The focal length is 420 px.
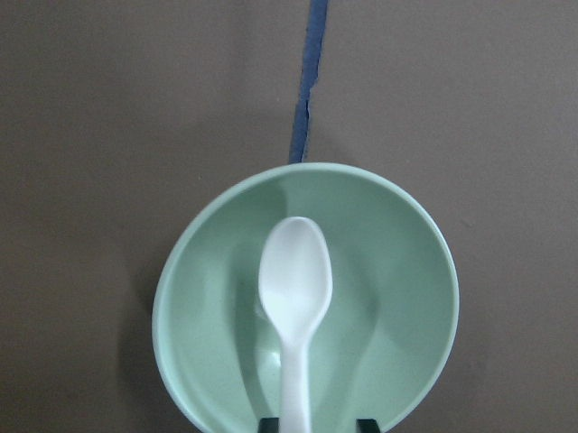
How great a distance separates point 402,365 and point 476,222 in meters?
0.10

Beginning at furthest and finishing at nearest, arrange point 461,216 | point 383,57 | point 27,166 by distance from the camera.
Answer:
point 461,216 → point 383,57 → point 27,166

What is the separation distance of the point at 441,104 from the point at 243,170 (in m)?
0.12

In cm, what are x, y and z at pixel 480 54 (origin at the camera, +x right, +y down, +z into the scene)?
(10.7, -9.2, 23.4)

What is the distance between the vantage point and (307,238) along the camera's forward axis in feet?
0.65

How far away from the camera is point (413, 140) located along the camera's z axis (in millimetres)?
236

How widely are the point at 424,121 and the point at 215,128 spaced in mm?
116

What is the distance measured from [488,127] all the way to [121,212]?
20.9 centimetres

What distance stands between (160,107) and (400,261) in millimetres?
144

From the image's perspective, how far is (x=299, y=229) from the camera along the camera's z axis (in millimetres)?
201

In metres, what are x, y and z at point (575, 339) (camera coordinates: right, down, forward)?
(0.190, 0.080, 0.277)

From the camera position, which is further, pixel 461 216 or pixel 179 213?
pixel 461 216

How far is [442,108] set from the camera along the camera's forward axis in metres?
0.24

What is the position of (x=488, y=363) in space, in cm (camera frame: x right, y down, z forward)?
(12.7, 9.2, 26.8)

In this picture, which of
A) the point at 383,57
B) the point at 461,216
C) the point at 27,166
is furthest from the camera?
the point at 461,216

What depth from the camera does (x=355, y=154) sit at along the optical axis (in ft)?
0.76

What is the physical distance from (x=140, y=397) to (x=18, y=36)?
194 millimetres

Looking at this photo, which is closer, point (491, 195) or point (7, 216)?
point (7, 216)

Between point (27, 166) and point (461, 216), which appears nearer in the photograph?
point (27, 166)

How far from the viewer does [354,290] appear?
0.23 meters

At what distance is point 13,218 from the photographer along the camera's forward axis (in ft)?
0.68

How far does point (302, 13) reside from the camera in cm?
21.5

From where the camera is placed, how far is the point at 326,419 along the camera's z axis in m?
0.22
